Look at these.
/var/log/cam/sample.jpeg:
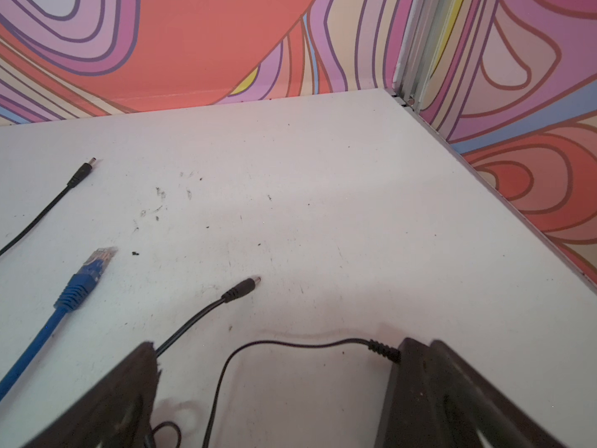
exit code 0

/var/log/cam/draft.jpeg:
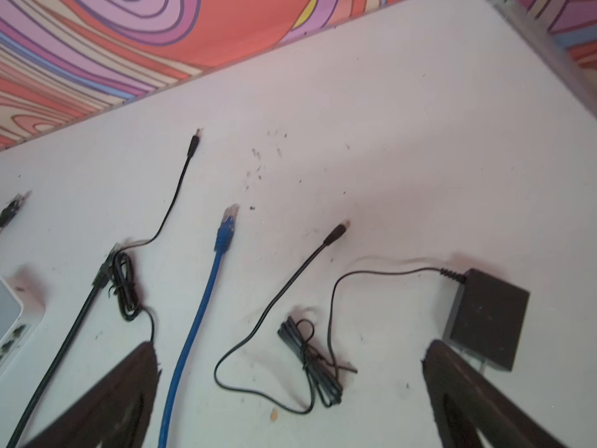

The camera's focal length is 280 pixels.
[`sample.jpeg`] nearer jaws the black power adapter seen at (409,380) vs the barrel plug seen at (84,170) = black power adapter
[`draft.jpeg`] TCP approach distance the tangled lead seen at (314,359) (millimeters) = 72
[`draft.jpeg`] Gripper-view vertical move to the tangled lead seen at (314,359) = down
